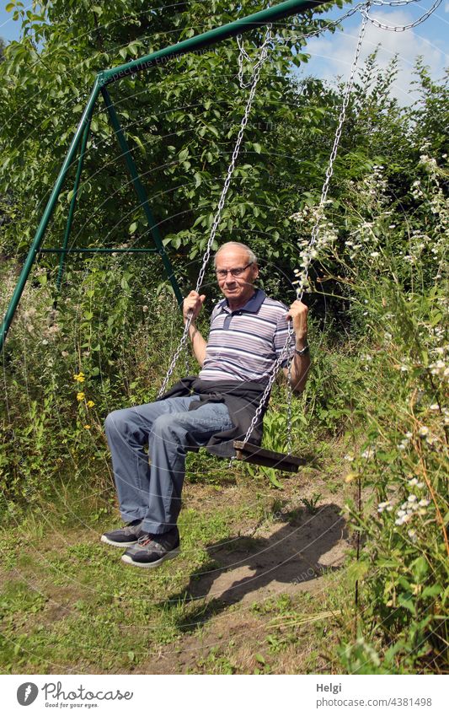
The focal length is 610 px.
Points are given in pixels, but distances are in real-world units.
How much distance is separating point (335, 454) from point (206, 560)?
1.33 meters

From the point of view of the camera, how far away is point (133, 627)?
2688mm

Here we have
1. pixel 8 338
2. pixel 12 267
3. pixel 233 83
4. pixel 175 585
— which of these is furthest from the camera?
pixel 12 267

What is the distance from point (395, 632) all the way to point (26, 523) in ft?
7.21

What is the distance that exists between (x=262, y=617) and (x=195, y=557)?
0.63 meters

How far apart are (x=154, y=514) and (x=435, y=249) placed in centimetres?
161

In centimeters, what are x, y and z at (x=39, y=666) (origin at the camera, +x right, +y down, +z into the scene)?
(-75, 125, 248)

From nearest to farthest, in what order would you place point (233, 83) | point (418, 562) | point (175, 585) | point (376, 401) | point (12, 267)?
point (418, 562), point (376, 401), point (175, 585), point (233, 83), point (12, 267)

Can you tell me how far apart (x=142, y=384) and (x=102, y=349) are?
43 centimetres

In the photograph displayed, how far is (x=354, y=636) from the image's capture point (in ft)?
6.72

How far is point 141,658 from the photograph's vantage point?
2.49 meters

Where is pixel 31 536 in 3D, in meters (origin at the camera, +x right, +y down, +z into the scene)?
(-1.06, 0.98, 3.36)

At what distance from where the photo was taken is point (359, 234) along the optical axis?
2699 mm

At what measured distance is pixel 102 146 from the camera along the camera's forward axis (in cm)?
459

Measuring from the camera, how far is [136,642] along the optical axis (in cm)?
257

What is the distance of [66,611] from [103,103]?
3399mm

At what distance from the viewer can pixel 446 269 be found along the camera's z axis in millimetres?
2123

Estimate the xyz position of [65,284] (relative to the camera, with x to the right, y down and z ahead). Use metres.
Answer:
(-1.23, -0.57, 4.70)

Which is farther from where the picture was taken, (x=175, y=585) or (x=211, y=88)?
(x=211, y=88)

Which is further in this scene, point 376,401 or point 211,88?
point 211,88

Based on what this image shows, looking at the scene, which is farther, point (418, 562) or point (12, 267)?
point (12, 267)

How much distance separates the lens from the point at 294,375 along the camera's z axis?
2986 mm

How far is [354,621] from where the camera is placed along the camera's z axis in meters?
2.03
